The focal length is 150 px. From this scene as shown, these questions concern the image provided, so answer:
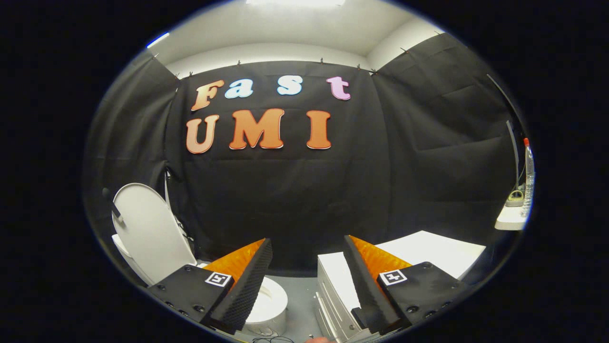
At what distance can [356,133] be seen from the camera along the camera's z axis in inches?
42.83

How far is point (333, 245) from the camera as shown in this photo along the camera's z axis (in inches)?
42.98

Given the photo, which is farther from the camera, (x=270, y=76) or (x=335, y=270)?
(x=270, y=76)

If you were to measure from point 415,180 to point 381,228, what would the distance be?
54.5 centimetres

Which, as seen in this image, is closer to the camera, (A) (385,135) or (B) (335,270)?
(B) (335,270)

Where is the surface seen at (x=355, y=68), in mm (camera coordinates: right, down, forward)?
(453, -1183, 1096)

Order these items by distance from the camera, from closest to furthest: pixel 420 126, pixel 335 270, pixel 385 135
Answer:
pixel 335 270
pixel 420 126
pixel 385 135

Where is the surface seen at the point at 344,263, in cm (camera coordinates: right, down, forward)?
(12.5, 36.3, 44.7)

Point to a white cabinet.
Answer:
[428, 252]

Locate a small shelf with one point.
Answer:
(508, 220)

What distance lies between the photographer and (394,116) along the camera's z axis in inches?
40.25

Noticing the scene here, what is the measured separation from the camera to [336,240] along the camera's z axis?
109.2 centimetres

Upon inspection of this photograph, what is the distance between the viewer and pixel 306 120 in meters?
1.051

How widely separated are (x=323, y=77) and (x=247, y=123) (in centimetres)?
77.8

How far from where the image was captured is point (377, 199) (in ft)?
3.646

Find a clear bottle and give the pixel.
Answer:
(529, 178)

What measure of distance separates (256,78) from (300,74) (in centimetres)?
38.5

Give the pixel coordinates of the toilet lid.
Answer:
(150, 230)

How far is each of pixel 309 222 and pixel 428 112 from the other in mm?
1263

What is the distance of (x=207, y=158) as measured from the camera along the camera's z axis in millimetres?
1012

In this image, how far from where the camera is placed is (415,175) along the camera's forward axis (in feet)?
3.006
